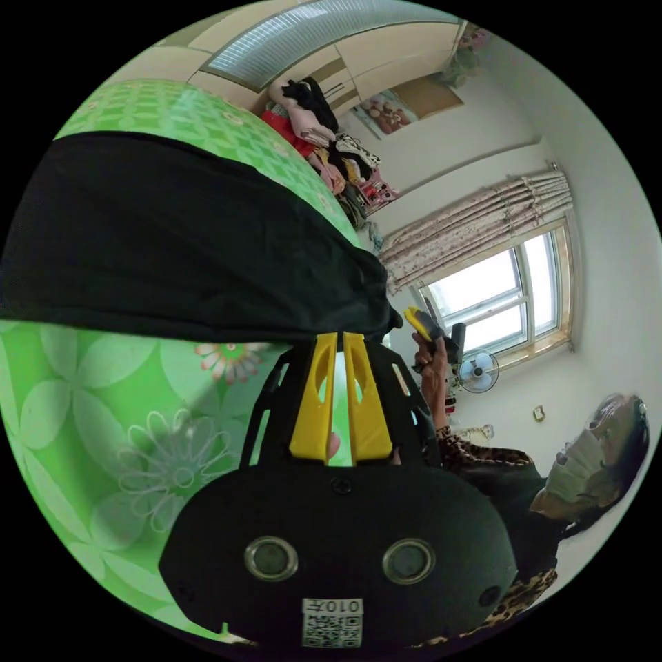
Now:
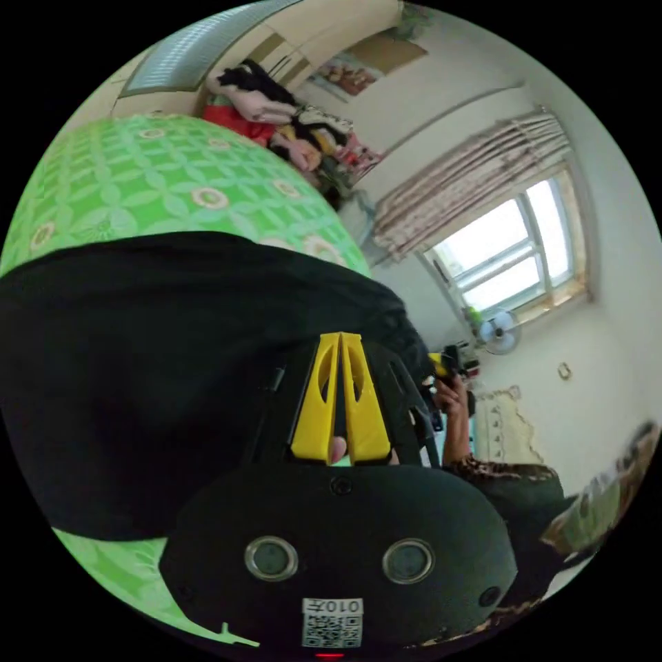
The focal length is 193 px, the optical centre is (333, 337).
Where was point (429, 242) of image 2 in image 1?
[425, 280]
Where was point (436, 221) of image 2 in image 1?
[434, 261]
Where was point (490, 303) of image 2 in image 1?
[472, 345]
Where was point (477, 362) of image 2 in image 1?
[454, 400]
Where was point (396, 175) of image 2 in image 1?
[407, 214]
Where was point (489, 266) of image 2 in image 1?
[477, 311]
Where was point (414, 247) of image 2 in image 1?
[410, 282]
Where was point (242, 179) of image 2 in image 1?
[299, 185]
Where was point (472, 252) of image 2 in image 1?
[462, 296]
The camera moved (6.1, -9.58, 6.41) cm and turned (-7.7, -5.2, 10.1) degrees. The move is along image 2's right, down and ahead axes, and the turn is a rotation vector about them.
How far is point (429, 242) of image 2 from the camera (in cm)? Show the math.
Same point in image 1: (425, 280)
Lens distortion: too large to triangulate
Depth by eye: about 154.8 cm
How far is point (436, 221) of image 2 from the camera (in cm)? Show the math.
Same point in image 1: (434, 261)
Lens distortion: too large to triangulate
Depth by eye: about 134.6 cm
